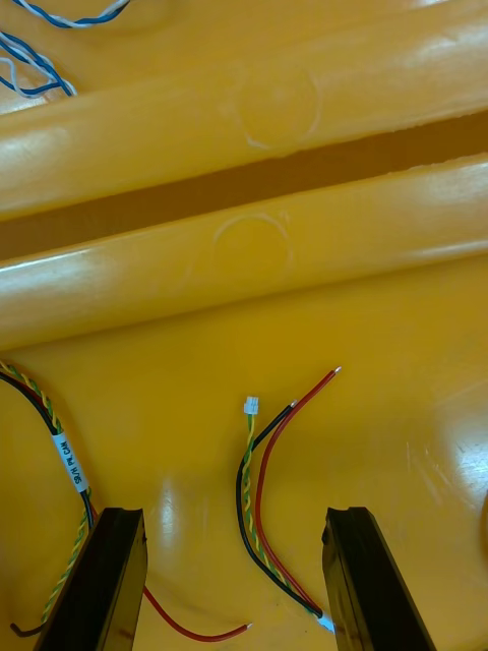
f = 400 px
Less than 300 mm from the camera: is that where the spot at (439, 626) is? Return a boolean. True
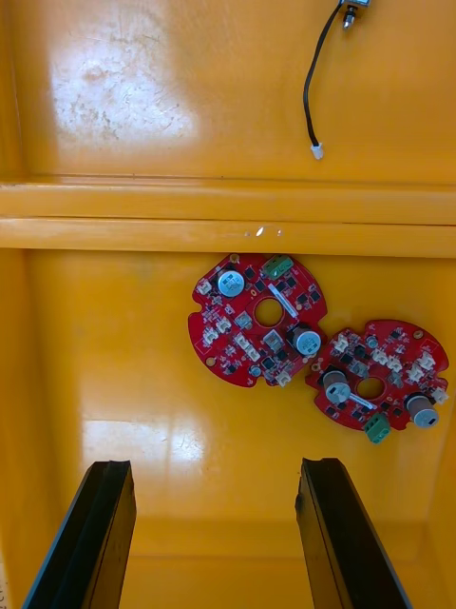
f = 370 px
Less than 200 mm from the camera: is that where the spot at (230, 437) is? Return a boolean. False
